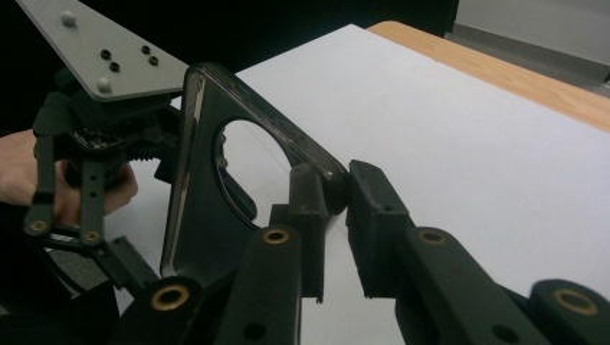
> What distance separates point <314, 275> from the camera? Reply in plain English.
From where the picture was taken, point <314, 275> is about 0.077 m away.
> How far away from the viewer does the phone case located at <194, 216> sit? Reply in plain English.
Along the camera's viewing axis, the phone case located at <194, 216> is 0.162 m out.
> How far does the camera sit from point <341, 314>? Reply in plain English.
The camera sees point <341, 314> at a depth of 0.244 m.
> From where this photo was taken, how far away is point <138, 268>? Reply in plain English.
The depth of point <138, 268> is 0.175 m.
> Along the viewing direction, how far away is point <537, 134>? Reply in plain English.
The depth of point <537, 134> is 0.346 m.
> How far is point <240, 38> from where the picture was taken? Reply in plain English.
Point <240, 38> sits 0.996 m from the camera.
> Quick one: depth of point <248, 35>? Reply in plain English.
Point <248, 35> lies at roughly 1.011 m from the camera.
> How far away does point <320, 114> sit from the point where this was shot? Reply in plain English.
Measured from the camera, point <320, 114> is 0.418 m away.
